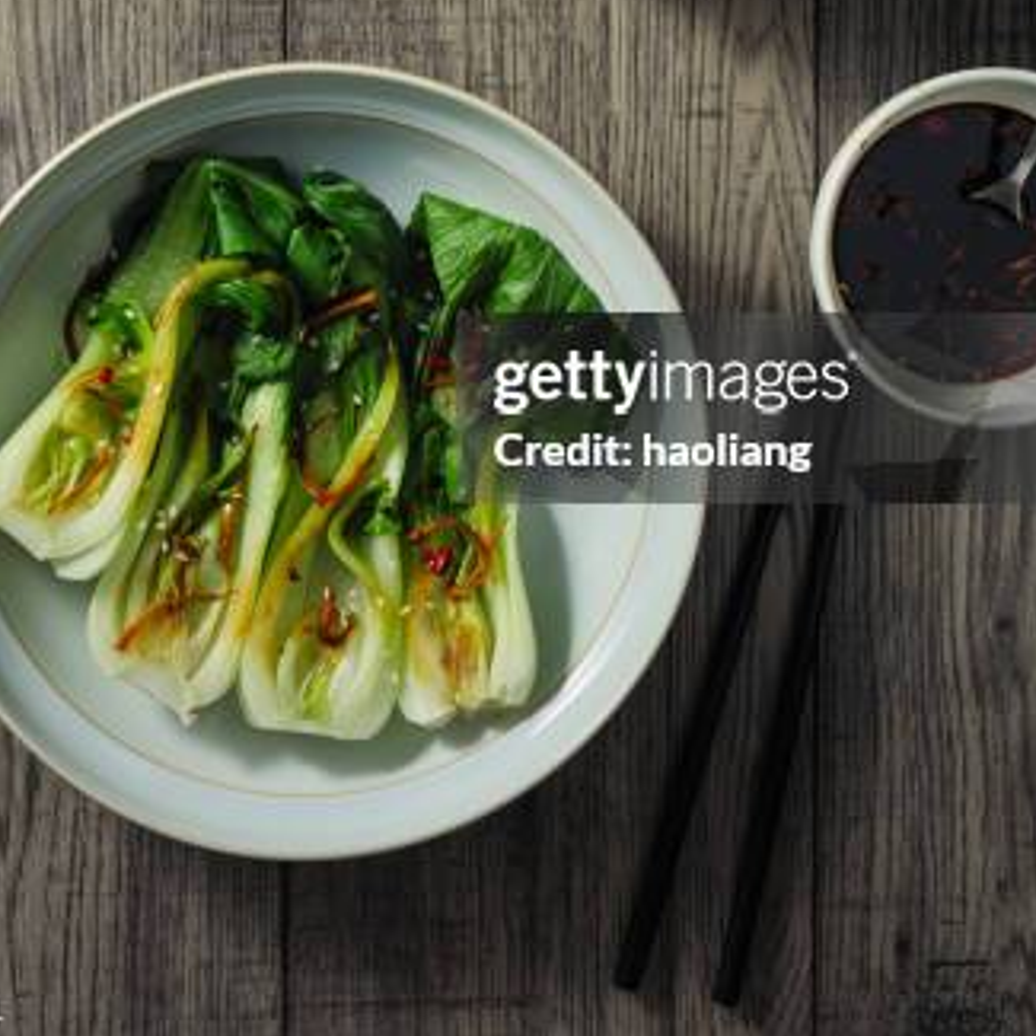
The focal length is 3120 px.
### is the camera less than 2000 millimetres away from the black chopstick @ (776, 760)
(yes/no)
Yes.

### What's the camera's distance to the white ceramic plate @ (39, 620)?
Roughly 948 millimetres.

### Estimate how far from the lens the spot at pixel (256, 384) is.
Roughly 954 millimetres.

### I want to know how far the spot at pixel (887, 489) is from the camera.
Roughly 1005 millimetres.

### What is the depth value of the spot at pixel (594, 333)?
Roughly 952 millimetres.

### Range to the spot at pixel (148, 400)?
Roughly 938 millimetres.

